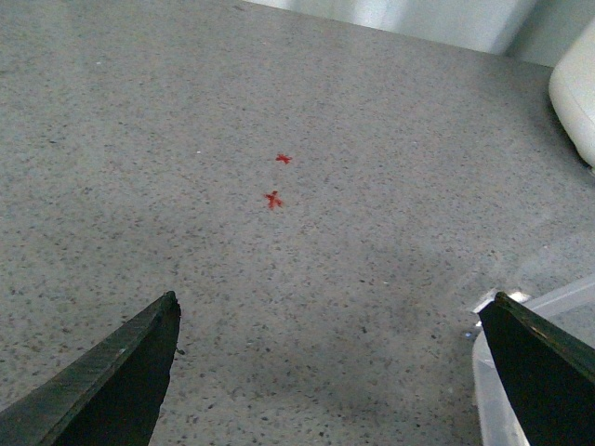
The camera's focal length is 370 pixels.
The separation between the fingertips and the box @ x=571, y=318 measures 23 centimeters.
